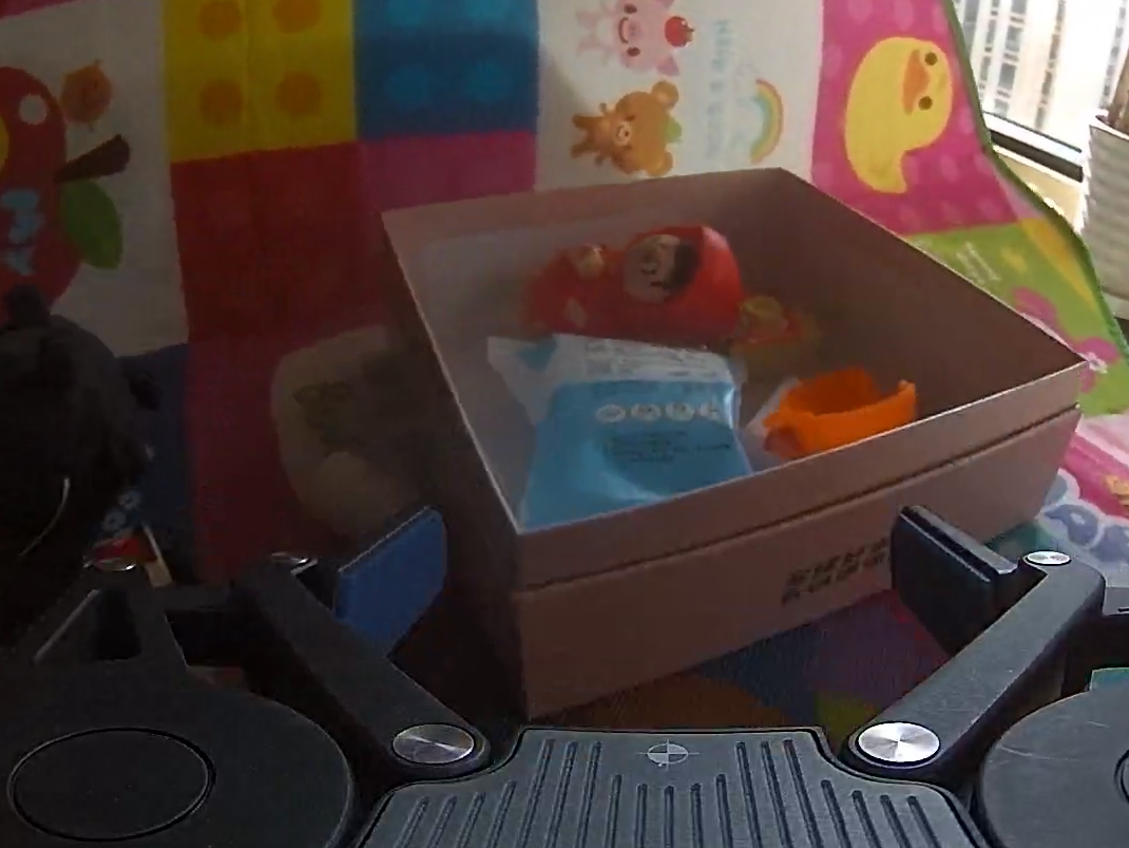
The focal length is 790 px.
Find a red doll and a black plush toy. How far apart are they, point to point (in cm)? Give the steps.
Red doll: pixel (670, 286), depth ≈ 30.2 cm
Black plush toy: pixel (49, 410), depth ≈ 19.2 cm
Gap in the image plane ≈ 20.1 cm
Depth gap = 30.2 - 19.2 = 11.0 cm
Total distance = sqrt(gap in the image plane^2 + depth gap^2) = sqrt(20.1^2 + 11.0^2) = 22.9 cm
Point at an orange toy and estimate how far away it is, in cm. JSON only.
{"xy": [828, 410], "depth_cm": 27.4}
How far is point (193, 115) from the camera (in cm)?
32.9
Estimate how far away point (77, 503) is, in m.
0.197
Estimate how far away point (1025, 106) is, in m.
2.174
